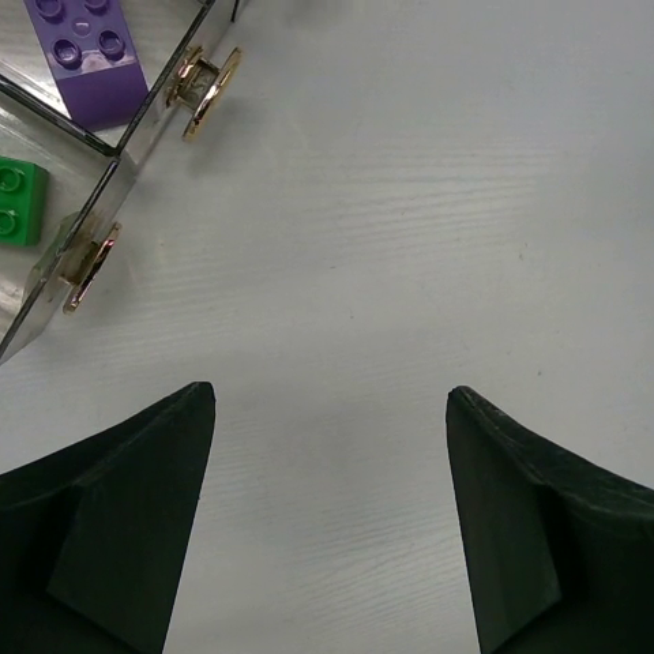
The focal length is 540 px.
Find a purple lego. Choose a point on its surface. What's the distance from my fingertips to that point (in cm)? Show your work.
Where the fingertips would meet: pixel (326, 396), depth ≈ 14.9 cm
Purple lego: pixel (83, 34), depth ≈ 19.2 cm
Ahead = object depth - fingertip depth = 19.2 - 14.9 = 4.3 cm
Right of the fingertips ≈ -9.1 cm
Down from the fingertips ≈ -12.7 cm
Distance = √(ahead² + right² + down²) = √(4.3² + (-9.1)² + (-12.7)²) = 16.2 cm
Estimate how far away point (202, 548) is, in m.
0.261
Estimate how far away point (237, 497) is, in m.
0.262
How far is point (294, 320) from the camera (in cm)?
25.7
